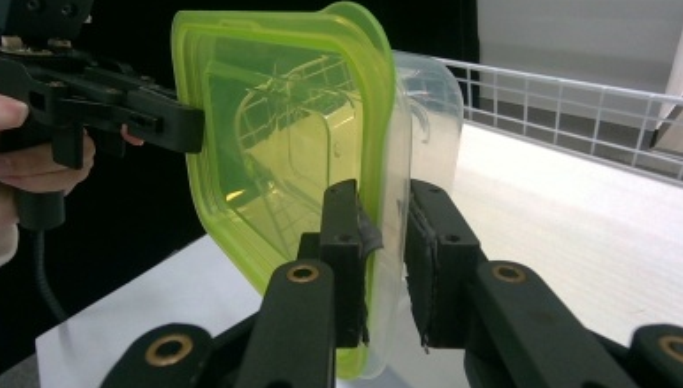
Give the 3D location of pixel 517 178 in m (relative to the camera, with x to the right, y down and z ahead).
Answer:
(0.124, -0.011, 0.267)

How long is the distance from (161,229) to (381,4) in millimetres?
1105

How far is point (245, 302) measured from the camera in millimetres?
497

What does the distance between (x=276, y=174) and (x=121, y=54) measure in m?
1.051

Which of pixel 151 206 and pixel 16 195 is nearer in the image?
pixel 16 195

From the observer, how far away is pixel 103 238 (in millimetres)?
1172

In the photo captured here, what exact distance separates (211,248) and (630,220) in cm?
53.2

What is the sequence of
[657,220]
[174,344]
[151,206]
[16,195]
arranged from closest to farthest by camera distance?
[174,344] < [657,220] < [16,195] < [151,206]

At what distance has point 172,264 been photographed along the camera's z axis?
587 mm

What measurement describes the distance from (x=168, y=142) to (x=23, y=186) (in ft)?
0.380

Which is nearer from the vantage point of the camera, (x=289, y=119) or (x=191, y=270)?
(x=289, y=119)

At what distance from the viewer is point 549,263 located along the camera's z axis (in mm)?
209

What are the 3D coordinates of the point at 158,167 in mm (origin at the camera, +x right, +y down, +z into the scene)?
(-559, -81, 1180)

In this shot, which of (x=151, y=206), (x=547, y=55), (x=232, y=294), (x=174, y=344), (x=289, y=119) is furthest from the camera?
(x=547, y=55)

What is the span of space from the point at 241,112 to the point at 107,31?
1026mm

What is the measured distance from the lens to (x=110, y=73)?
0.747 feet

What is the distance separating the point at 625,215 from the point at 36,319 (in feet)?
4.866

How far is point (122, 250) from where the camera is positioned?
122.3cm

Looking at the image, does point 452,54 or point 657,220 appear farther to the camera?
point 452,54

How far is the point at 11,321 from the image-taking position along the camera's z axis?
112.3cm

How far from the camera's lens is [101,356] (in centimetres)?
48.2

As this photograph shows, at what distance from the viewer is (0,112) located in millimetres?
184

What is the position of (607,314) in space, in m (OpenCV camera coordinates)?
(0.128, 0.058, 0.181)
